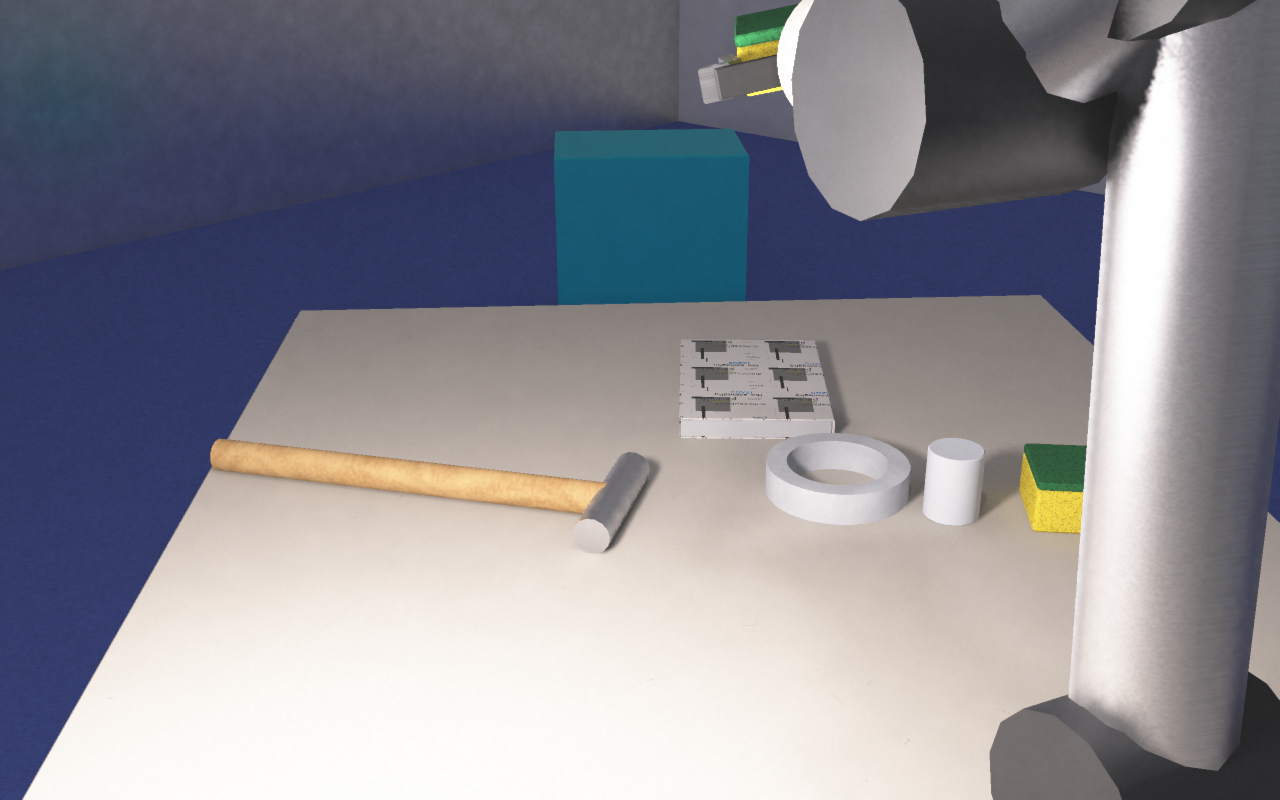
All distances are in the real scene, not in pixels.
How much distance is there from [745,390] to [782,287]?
7.490ft

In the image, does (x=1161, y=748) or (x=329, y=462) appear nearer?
(x=1161, y=748)

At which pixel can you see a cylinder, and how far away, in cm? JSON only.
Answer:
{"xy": [953, 481], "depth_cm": 92.3}

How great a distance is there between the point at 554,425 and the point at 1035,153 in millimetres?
692

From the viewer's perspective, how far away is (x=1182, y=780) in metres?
0.494

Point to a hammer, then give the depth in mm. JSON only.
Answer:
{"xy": [453, 482], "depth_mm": 963}

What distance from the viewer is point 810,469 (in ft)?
3.347

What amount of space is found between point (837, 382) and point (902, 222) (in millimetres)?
2869

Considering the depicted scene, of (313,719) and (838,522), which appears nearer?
(313,719)

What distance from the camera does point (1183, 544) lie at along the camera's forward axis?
46.9 centimetres

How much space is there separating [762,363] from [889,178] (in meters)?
0.738

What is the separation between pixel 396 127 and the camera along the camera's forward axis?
4373 mm

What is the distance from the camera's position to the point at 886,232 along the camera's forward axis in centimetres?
384.3

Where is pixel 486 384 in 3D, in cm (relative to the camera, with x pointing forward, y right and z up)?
(118.7, -13.8, 1.4)

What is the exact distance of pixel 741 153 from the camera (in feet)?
9.542

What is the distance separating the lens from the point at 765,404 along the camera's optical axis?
3.596 ft

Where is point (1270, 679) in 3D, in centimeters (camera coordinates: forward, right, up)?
(76.4, 36.6, -16.2)

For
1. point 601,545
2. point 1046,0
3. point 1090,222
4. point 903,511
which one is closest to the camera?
point 1046,0

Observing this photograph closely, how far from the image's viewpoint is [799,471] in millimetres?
1014
